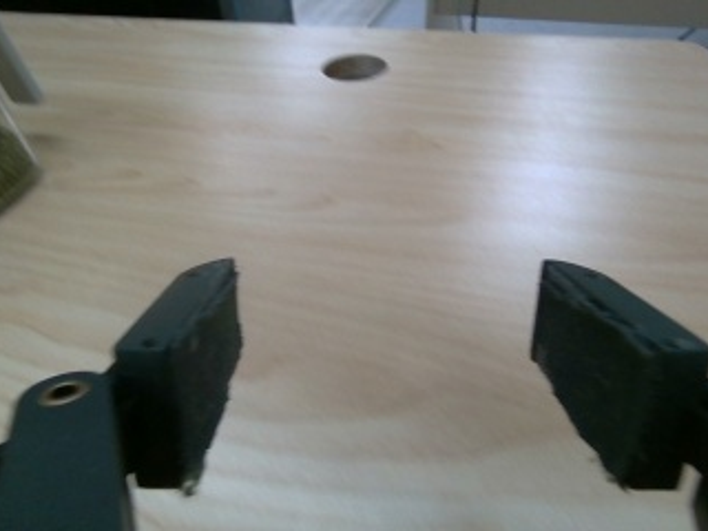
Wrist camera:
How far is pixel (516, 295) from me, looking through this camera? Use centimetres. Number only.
19.7
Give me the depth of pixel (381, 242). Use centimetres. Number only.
22.5
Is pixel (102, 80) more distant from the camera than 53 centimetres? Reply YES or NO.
NO
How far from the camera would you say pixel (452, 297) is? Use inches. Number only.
7.8
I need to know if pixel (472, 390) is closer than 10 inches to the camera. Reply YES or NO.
YES
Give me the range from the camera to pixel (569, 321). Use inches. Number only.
3.4
